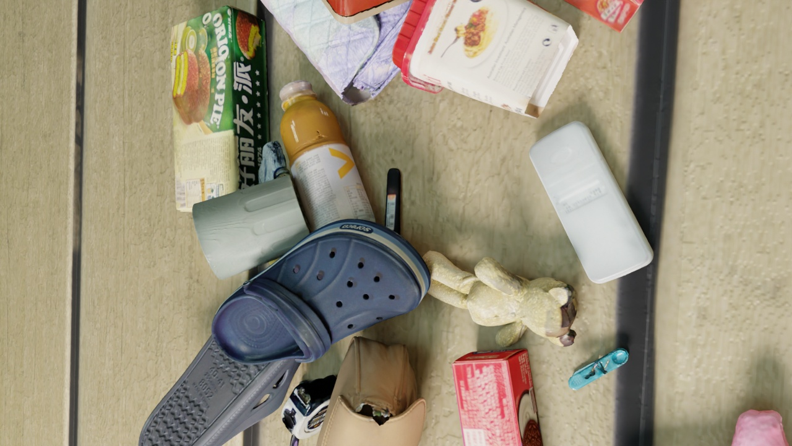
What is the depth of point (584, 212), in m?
0.47
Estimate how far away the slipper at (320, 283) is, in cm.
54.8
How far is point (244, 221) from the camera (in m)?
0.57
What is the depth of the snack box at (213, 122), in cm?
71.1
